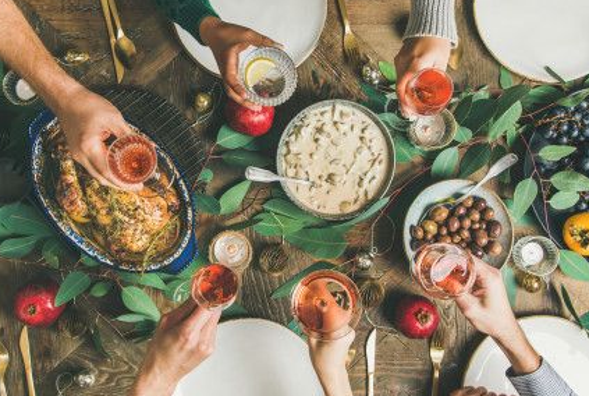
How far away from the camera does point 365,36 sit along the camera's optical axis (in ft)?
4.63

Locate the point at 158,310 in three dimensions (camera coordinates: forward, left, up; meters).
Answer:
(1.28, 0.30, -0.24)

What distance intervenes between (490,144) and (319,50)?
43 cm

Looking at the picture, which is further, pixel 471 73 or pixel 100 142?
pixel 471 73

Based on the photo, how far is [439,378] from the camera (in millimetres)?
1377

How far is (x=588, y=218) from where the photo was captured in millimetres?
1332

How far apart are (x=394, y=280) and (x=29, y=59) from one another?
88 centimetres

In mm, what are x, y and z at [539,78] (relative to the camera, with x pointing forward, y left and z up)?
(1411, -546, 266)

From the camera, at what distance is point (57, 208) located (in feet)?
3.67

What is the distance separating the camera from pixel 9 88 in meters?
1.27

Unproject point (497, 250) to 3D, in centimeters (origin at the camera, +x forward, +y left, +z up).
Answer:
(130, -42, -11)

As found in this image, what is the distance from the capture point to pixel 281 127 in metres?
1.34

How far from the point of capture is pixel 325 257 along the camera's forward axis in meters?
1.29

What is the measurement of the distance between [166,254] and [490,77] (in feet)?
2.78

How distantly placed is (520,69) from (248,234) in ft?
2.34

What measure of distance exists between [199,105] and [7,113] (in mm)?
425

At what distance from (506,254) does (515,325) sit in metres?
0.15

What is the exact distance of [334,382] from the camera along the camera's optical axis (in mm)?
1223

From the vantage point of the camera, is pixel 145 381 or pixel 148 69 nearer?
pixel 145 381

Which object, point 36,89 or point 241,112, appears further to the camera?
point 241,112

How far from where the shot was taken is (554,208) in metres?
1.36
